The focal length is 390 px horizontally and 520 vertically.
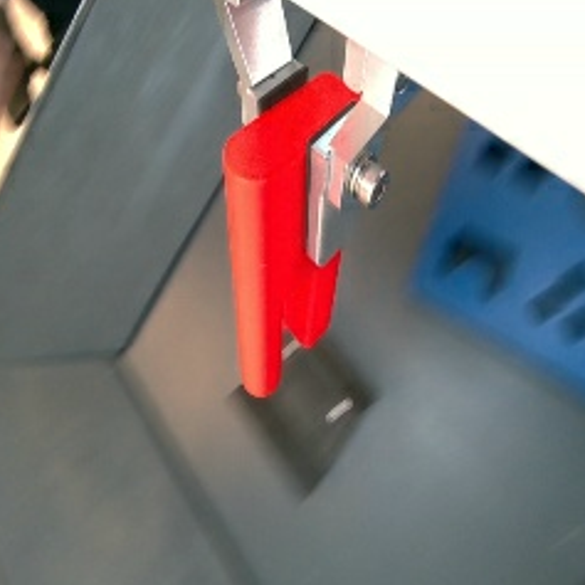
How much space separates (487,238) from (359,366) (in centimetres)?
16.2

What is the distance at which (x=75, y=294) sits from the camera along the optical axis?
50.9 centimetres

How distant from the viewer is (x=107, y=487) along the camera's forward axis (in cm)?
46.4

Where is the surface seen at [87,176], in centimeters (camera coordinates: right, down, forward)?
(-25.5, -10.8, 46.9)

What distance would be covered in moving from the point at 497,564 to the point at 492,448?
0.260 feet

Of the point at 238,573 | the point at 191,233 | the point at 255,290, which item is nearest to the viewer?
the point at 255,290

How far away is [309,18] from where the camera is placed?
47.5 centimetres

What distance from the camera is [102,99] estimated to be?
44.9 centimetres

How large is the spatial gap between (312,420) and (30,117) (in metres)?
0.421

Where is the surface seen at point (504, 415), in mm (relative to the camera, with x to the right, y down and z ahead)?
(203, 89, 370)

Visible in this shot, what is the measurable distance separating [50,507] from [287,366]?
305 millimetres

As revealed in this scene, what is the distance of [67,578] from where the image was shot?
0.414 metres

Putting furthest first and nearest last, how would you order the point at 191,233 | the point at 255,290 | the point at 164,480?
the point at 191,233 → the point at 164,480 → the point at 255,290

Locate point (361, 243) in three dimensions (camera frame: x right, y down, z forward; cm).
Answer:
(7.8, -4.2, 43.6)

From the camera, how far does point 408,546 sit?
392mm

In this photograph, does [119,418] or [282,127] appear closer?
[282,127]

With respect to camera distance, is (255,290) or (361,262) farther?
(361,262)

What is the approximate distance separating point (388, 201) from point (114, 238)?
347 mm

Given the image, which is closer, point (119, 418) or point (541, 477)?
point (541, 477)

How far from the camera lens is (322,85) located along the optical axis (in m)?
0.134

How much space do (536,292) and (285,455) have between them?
0.266 meters

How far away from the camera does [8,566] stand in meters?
0.410

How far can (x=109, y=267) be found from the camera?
0.507 meters
